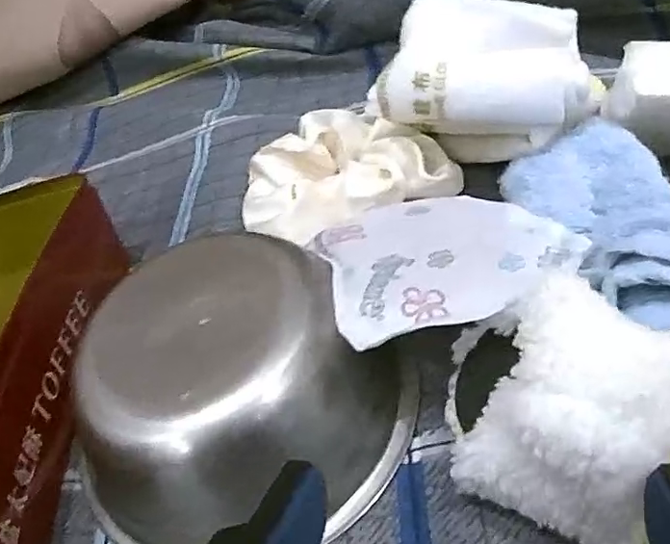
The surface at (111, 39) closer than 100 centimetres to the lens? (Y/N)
Y.
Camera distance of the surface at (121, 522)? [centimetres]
About 16.9 centimetres.
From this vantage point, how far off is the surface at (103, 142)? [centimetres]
About 39.0 centimetres.
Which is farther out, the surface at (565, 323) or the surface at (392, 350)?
The surface at (392, 350).
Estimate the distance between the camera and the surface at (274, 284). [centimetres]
About 17.9 centimetres.
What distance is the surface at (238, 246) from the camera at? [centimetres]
About 19.6 centimetres.
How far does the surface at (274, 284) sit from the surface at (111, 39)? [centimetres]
About 34.4 centimetres.
